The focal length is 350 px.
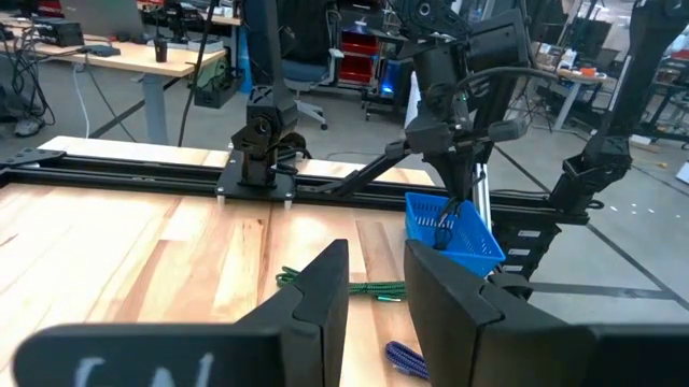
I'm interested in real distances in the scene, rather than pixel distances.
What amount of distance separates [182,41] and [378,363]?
2246 mm

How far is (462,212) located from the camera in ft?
1.875

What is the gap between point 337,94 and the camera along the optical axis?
449.2 centimetres

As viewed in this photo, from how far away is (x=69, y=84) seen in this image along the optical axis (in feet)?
9.988

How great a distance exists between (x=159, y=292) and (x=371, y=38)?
12.504 feet

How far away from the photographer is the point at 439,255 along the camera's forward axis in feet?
0.302

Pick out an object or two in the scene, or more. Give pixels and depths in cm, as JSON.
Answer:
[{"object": "basket", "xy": [464, 239], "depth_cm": 55.0}]

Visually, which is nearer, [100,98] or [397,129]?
[100,98]

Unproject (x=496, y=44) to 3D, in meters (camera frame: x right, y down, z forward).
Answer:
(0.175, -0.178, 0.405)

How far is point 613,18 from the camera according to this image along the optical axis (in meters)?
4.070

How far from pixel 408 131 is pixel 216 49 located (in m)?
2.088

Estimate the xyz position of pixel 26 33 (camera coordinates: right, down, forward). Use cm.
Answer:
(-139.7, -70.9, 150.6)

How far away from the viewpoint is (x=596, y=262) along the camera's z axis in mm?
2085

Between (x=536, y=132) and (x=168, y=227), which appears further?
(x=536, y=132)

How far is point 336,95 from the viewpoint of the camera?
4.443 meters

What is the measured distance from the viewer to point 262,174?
1.865 ft

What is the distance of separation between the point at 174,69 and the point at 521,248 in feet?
5.170

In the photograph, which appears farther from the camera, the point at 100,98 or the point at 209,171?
the point at 100,98
